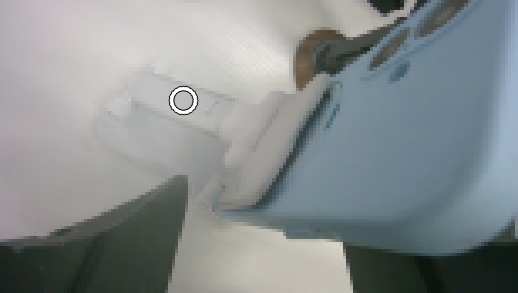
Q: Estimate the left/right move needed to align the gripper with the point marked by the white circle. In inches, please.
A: Left: 1.4 inches
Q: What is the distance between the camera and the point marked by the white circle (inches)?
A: 5.0 inches
